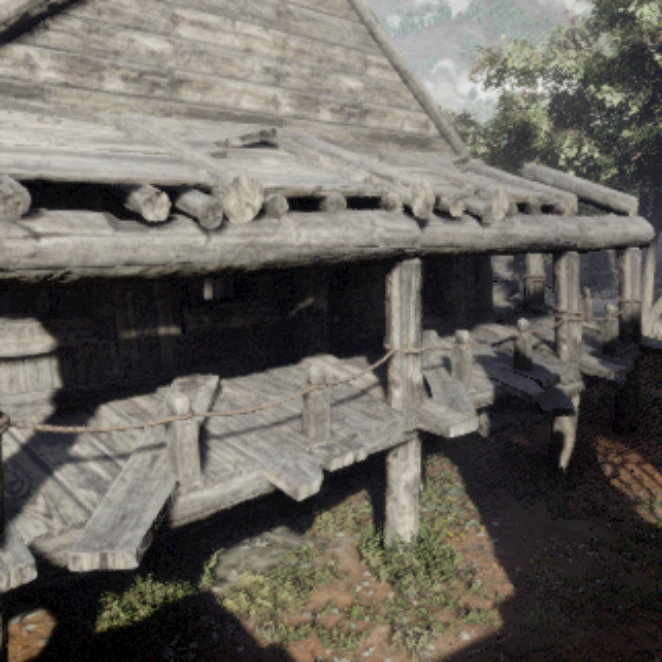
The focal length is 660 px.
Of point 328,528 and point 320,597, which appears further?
point 328,528

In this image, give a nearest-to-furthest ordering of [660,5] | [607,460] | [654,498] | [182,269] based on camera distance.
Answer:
1. [182,269]
2. [654,498]
3. [607,460]
4. [660,5]

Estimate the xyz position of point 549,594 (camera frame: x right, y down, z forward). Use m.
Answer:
(2.65, 3.18, 7.61)

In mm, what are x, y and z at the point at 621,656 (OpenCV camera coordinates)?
(3065, 3423, 6546)

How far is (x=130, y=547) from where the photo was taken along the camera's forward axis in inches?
193

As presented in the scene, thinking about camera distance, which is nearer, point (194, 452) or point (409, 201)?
point (194, 452)

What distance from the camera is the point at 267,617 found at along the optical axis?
735cm

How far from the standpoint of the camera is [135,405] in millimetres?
7654

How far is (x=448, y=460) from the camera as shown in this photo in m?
11.3

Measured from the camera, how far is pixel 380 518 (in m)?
9.52

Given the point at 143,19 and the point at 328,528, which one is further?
the point at 328,528

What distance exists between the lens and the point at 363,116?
10.0m

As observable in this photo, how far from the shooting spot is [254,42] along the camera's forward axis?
8655mm

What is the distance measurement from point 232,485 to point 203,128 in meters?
4.29

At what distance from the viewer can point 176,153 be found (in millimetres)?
6594

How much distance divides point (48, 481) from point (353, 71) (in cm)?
691

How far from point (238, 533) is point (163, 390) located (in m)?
2.50

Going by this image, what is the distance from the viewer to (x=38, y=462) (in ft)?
20.4

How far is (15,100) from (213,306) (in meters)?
2.95

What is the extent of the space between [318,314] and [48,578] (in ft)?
14.7

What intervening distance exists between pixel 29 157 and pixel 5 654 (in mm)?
3805

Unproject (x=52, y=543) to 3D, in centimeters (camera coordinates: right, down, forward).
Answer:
(-206, 161, 520)

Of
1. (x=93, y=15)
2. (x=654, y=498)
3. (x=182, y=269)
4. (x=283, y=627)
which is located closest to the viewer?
(x=182, y=269)
